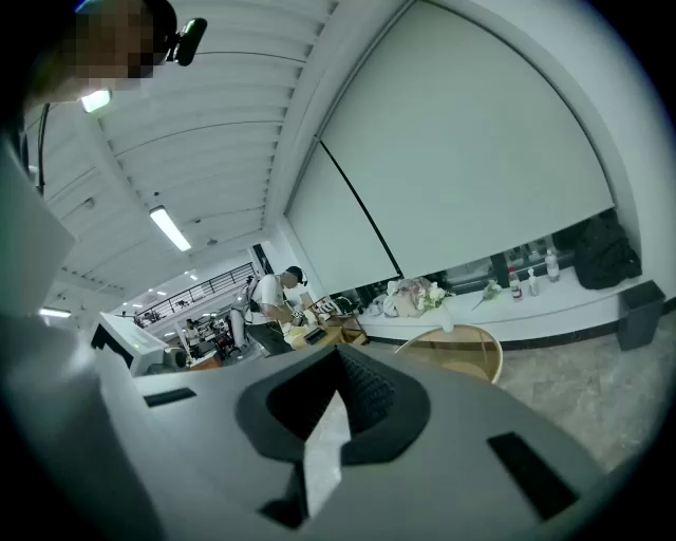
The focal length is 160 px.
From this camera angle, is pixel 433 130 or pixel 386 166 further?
pixel 386 166

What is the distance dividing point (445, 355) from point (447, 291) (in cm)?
69.7

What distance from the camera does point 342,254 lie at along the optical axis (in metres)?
2.191

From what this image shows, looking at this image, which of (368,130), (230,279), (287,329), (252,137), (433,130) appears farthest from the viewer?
(230,279)

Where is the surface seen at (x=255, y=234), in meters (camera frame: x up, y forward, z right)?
(0.853, 3.820, -2.145)

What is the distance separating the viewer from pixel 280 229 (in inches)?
125.12

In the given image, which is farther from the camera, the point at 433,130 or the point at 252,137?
the point at 252,137

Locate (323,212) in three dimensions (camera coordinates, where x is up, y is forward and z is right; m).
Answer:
(0.757, 2.161, -0.198)

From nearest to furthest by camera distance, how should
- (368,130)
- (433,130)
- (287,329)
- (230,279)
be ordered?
(433,130)
(368,130)
(287,329)
(230,279)

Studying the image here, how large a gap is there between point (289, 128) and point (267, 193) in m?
1.432

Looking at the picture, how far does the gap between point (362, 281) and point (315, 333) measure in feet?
3.050

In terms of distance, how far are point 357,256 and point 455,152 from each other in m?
1.451

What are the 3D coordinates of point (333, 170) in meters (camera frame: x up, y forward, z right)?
(1.120, 1.690, -0.054)

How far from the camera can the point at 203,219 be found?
226.8 centimetres

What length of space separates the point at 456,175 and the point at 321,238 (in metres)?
1.951

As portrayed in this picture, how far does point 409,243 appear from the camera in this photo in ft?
4.441

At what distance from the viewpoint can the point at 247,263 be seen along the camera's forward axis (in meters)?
5.722

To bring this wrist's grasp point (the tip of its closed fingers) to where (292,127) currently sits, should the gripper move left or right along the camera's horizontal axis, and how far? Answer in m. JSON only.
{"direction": "left", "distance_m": 0.540}

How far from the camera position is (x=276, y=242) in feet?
12.168

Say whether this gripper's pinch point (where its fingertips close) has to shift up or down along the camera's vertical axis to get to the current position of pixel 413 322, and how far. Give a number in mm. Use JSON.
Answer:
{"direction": "down", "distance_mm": 480}

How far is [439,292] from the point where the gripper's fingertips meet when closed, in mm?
858

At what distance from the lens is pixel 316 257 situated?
2.865 meters

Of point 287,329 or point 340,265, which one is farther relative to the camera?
point 287,329

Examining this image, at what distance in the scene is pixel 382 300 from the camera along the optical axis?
1.957m

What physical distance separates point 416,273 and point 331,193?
4.463 ft

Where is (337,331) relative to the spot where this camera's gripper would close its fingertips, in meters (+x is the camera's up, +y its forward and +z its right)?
(-0.742, 1.782, 0.002)

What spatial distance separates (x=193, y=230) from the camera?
2.343 m
